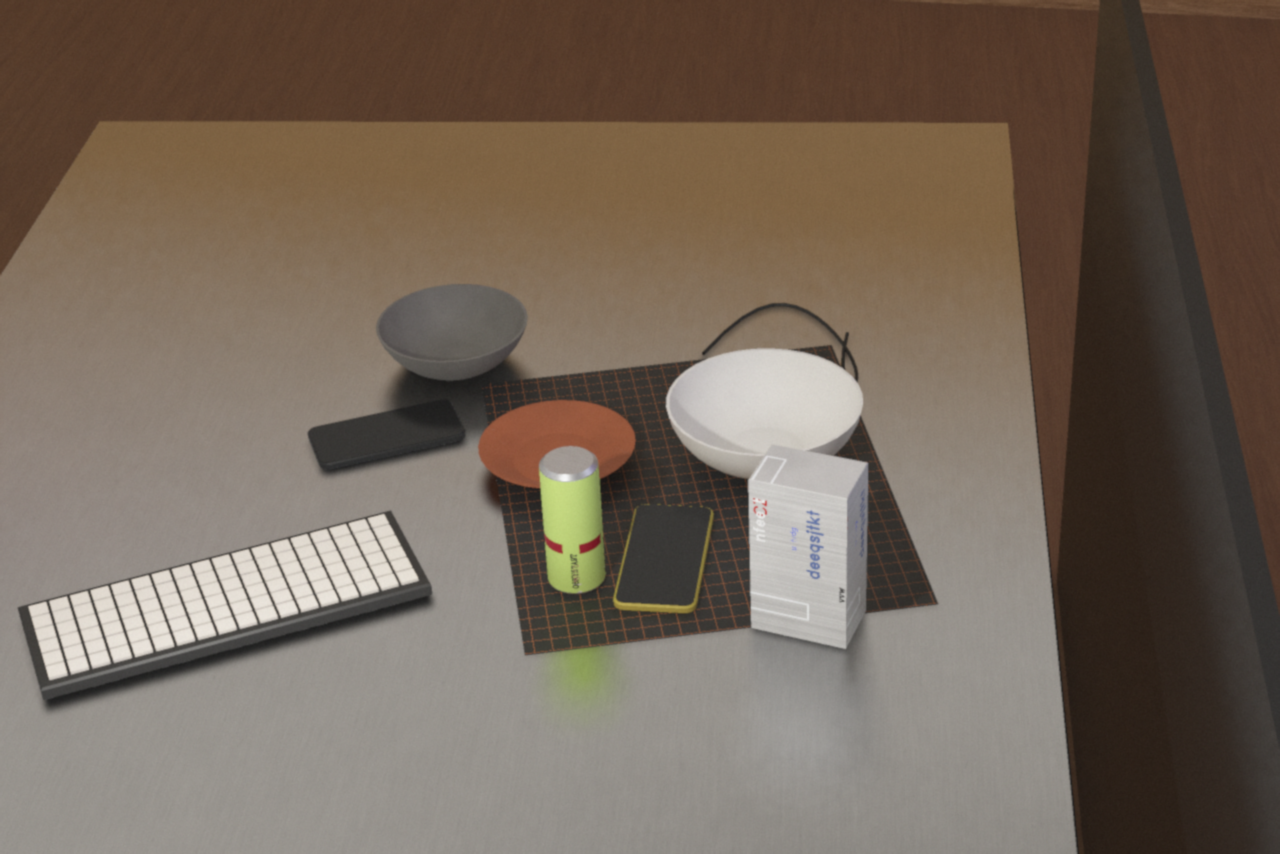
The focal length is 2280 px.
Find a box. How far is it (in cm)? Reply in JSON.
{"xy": [808, 545], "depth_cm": 196.4}
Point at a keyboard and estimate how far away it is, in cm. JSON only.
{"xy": [220, 603], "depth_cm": 207.9}
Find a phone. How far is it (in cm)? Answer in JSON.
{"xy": [664, 559], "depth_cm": 211.9}
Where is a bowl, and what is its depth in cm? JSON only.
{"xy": [762, 407], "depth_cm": 231.7}
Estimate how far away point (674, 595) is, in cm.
207.3
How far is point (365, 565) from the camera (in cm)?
211.8
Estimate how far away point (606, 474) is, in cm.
221.4
